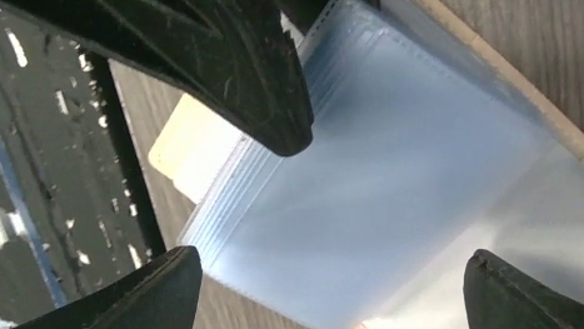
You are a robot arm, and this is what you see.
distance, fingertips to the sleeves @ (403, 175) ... 3 centimetres
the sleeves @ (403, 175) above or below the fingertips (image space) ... above
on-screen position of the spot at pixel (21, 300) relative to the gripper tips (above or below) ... below
